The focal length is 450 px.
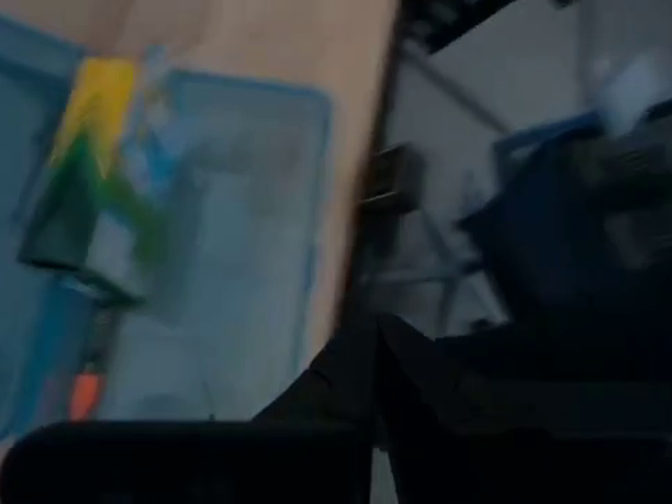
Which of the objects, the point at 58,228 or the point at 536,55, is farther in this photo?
the point at 536,55

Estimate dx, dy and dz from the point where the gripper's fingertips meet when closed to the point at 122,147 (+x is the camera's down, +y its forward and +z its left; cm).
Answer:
(-6.7, 9.2, 10.6)

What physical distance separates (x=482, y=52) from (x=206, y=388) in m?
1.905

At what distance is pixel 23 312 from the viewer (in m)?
0.231

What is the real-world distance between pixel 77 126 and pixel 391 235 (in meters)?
0.215

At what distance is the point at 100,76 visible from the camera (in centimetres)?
19.9

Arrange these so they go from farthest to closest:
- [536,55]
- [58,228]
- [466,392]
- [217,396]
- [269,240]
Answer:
[536,55] > [269,240] > [217,396] > [58,228] > [466,392]

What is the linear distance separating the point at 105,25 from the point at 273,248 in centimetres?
17.4

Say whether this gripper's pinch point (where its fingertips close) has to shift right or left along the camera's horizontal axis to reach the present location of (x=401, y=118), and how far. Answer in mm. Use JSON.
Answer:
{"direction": "right", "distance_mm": 48}

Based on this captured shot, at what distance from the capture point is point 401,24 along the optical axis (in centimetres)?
44.0

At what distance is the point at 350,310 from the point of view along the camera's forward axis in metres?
0.346

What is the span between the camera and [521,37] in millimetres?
2030

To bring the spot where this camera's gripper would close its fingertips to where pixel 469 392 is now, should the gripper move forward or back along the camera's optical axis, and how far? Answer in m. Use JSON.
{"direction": "back", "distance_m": 0.044}

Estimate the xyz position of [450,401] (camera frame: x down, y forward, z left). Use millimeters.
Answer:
(21, 63, -16)

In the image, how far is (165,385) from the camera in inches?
10.38

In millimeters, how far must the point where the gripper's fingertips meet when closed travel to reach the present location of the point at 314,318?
223

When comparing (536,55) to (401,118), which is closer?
(401,118)

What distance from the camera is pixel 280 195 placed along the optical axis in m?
0.330

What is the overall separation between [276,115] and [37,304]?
0.201 meters

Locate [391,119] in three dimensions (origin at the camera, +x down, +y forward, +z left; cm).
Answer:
(-11.7, 40.3, -4.9)

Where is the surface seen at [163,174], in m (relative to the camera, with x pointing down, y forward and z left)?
(-0.045, 0.266, 0.101)

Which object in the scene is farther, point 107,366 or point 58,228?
point 107,366

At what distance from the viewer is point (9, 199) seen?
0.775 ft

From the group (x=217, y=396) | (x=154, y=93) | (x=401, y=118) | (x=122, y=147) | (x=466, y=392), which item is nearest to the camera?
(x=466, y=392)

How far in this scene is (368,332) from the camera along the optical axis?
0.090 metres

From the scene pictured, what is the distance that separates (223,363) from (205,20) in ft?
0.781
